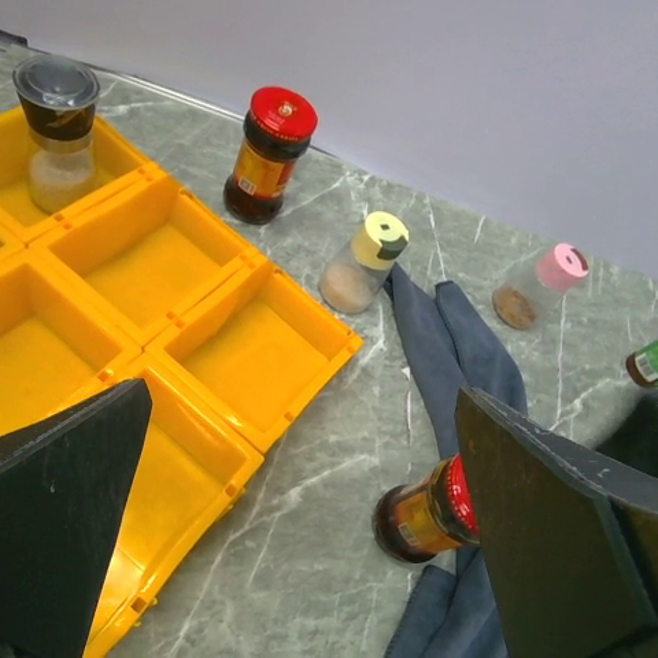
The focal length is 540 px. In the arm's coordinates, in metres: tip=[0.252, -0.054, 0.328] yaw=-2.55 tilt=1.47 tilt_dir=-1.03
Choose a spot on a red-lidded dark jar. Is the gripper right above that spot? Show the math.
Red-lidded dark jar: pixel (280, 122)
Going straight down, the gripper lands at: (170, 552)
Offset right in the image ≈ 0.030 m
Offset up in the image ≈ 0.363 m
Image right, in the arm's axes = (cos(yaw), sin(yaw)) = (cos(-2.55), sin(-2.55)) = (-0.830, -0.558)
Image up, in the arm's axes = (-sin(yaw), cos(yaw)) = (0.558, -0.830)
Move = offset right × image right + offset up × image up = 0.030 × (-0.830, -0.558) + 0.363 × (0.558, -0.830) = (0.178, -0.318) m
Goal = tip + move = (0.252, -0.054) + (0.178, -0.318) = (0.430, -0.372) m
Length of the move = √(0.178² + (-0.318)²) = 0.364 m
Lined up (within 0.02 m)? 0.364 ≥ 0.02, so no
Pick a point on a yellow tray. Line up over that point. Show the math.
Yellow tray: pixel (147, 252)
Going straight down, the gripper lands at: (170, 552)
Offset right in the image ≈ -0.058 m
Offset up in the image ≈ 0.285 m
Image right, in the arm's axes = (cos(yaw), sin(yaw)) = (cos(-2.55), sin(-2.55)) = (-0.830, -0.558)
Image up, in the arm's axes = (-sin(yaw), cos(yaw)) = (0.558, -0.830)
Move = offset right × image right + offset up × image up = -0.058 × (-0.830, -0.558) + 0.285 × (0.558, -0.830) = (0.207, -0.204) m
Goal = tip + move = (0.252, -0.054) + (0.207, -0.204) = (0.459, -0.258) m
Length of the move = √(0.207² + (-0.204)²) = 0.291 m
Lined up already (within 0.02 m)? 0.291 ≥ 0.02, so no
